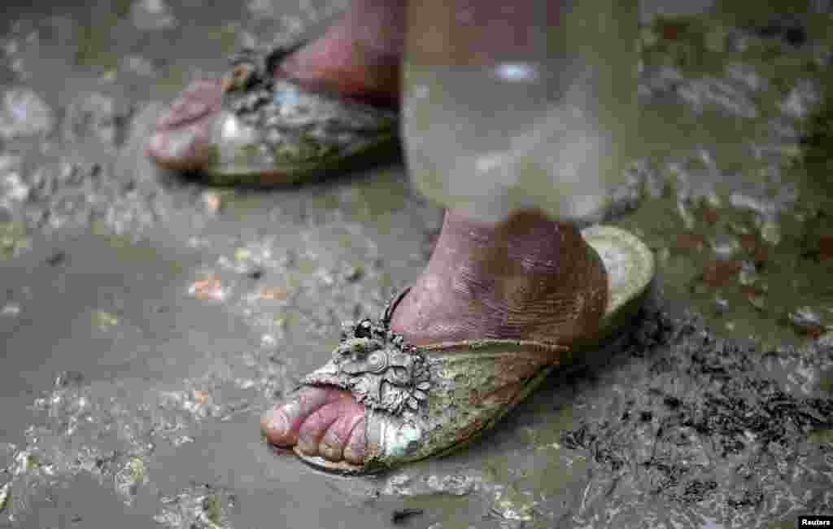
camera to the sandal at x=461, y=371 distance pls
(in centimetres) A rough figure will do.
73

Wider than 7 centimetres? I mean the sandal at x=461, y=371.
yes

